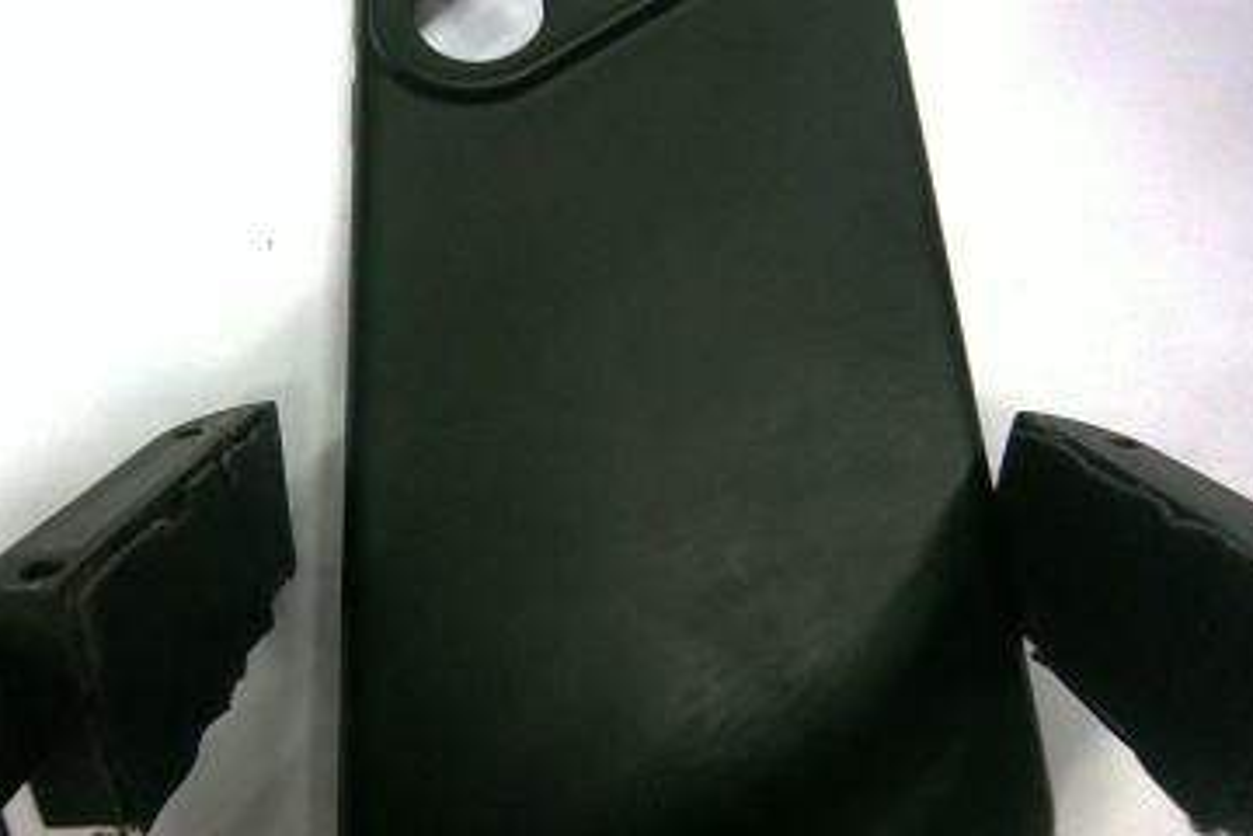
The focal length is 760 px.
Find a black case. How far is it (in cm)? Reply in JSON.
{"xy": [683, 628], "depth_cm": 8.4}
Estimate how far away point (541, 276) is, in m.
0.09
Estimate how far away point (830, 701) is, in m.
0.08
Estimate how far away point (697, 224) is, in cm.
9.6
